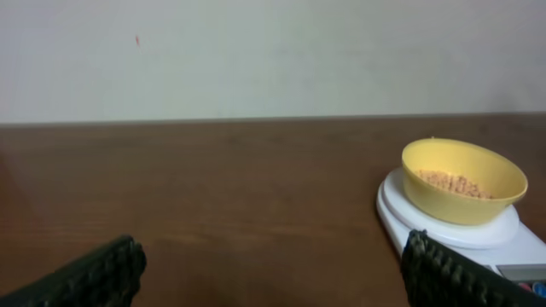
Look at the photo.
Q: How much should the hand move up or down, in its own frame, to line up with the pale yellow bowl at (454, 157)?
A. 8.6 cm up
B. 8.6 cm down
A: B.
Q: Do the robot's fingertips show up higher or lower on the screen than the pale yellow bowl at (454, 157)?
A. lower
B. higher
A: A.
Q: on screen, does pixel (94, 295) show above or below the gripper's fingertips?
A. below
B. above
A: A.
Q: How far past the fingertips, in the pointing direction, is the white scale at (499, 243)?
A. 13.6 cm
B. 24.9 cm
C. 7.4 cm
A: A.
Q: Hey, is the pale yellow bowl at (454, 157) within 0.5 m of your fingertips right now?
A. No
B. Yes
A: B.
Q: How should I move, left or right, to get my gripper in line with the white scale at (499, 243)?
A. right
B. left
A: A.
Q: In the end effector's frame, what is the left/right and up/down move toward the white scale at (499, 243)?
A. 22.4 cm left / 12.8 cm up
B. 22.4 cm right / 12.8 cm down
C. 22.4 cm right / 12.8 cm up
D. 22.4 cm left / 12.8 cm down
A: B.
